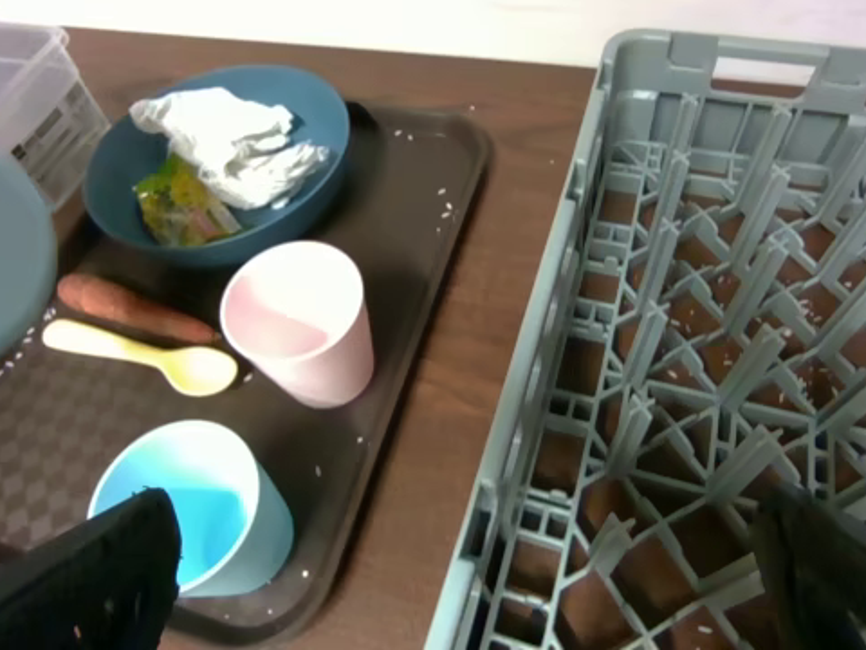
Question: Which side of the photo is the carrot at 92,297 on, right or left? Return JSON.
Answer: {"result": "left"}

Question: If horizontal pixel positions are counted from the image's right edge, is the carrot at 92,297's value larger or smaller than the gripper's? Return JSON.
Answer: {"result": "larger"}

